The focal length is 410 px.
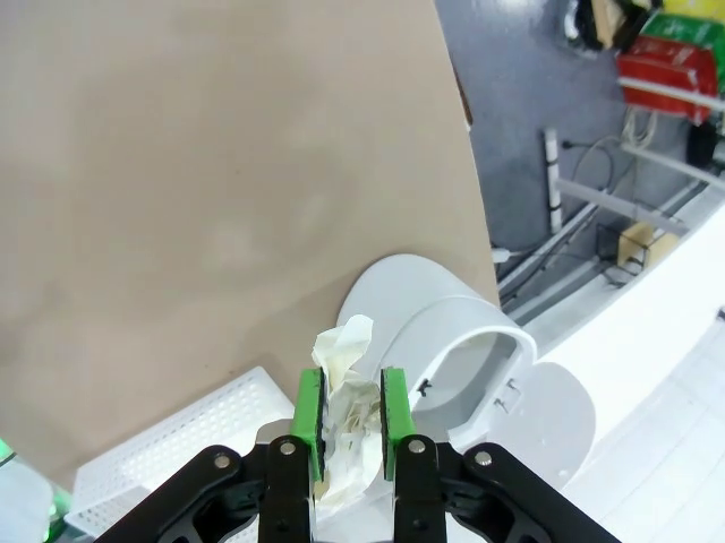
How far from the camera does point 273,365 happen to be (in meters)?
0.40

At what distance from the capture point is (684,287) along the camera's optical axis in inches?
31.83

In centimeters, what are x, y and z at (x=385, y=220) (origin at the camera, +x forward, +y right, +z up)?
(37.7, 2.1, 5.6)

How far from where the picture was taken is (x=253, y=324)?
14.63 inches

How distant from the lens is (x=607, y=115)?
5.375ft

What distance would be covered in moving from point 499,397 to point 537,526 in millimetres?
305

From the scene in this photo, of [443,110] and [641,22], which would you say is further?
[641,22]

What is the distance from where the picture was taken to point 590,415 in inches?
10.44

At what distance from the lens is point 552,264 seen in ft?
6.26

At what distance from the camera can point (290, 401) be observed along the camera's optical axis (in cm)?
43.4

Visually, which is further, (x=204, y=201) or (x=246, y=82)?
(x=204, y=201)

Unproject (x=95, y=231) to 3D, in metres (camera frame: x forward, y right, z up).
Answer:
(0.273, -0.209, 0.039)

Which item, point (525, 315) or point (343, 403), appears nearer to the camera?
point (343, 403)

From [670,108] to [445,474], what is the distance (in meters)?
2.09

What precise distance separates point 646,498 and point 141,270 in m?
1.71

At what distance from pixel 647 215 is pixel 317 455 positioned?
1.62 meters

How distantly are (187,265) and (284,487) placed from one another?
274mm

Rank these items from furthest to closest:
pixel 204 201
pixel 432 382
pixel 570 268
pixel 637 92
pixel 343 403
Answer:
pixel 570 268
pixel 637 92
pixel 432 382
pixel 204 201
pixel 343 403

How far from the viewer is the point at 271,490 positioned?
3.30 inches

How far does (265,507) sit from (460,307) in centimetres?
25.1

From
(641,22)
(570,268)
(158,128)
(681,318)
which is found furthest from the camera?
(570,268)

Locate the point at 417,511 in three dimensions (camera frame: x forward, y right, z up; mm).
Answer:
(78, 12, -49)

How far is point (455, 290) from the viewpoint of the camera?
33.8cm
